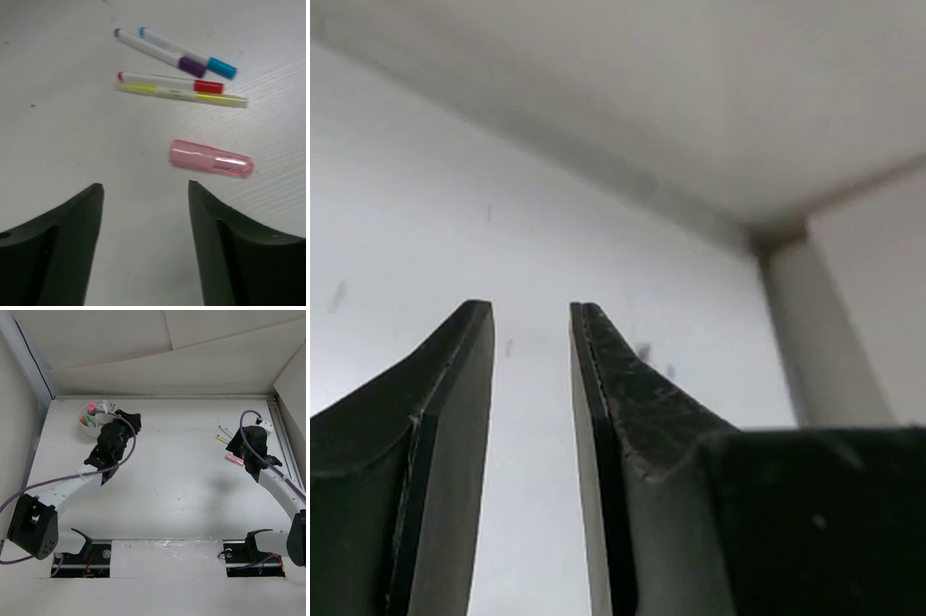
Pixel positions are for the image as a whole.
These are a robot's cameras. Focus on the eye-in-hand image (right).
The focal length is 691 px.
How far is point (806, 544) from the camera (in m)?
0.031
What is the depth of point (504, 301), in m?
0.526
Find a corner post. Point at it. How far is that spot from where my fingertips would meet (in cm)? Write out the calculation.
Where the fingertips would meet: at (529, 314), depth ≈ 14.9 cm
Corner post: at (830, 333), depth ≈ 82.3 cm
Forward = object depth − fingertip depth = 82.3 − 14.9 = 67.4 cm
Right of the fingertips ≈ 33.4 cm
Down from the fingertips ≈ 9.7 cm
Straight-line distance = √(forward² + right² + down²) = √(67.4² + 33.4² + 9.7²) = 75.8 cm
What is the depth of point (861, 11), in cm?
55.4
